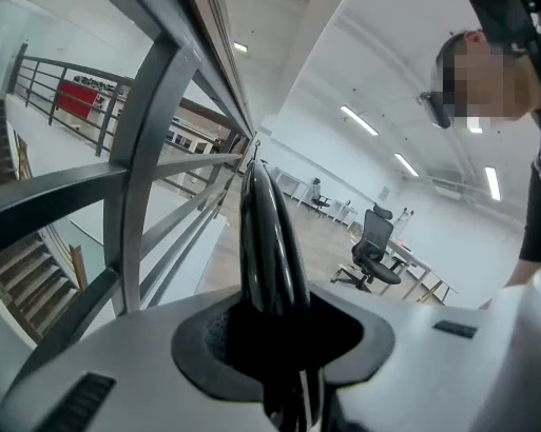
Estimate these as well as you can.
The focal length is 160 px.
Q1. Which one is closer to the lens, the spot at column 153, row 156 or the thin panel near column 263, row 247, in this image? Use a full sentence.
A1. Of the spot at column 153, row 156 and the thin panel near column 263, row 247, nearest the camera position is the thin panel near column 263, row 247.

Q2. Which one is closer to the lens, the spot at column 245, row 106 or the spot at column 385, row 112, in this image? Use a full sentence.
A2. Of the spot at column 245, row 106 and the spot at column 385, row 112, nearest the camera position is the spot at column 245, row 106.

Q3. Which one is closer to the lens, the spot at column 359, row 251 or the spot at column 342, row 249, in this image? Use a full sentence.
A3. Of the spot at column 359, row 251 and the spot at column 342, row 249, nearest the camera position is the spot at column 359, row 251.

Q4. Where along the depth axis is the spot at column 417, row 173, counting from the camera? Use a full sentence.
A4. The camera is separated from the spot at column 417, row 173 by 3.86 m.

